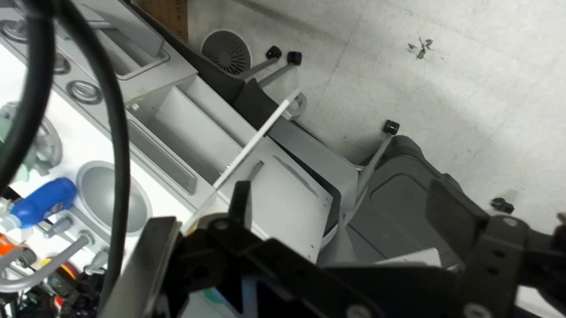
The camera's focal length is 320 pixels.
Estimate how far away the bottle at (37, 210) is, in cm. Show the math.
True span ≈ 4.8 cm
Edges: (30, 194), (42, 219)
Apparent span = sqrt((42 - 30)^2 + (219 - 194)^2) = 28 px
Depth = focal length * true span / apparent span = 320 * 4.8 / 28 = 54.9 cm
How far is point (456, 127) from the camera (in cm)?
122.5
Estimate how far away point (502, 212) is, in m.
1.291
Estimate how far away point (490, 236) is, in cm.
10.2
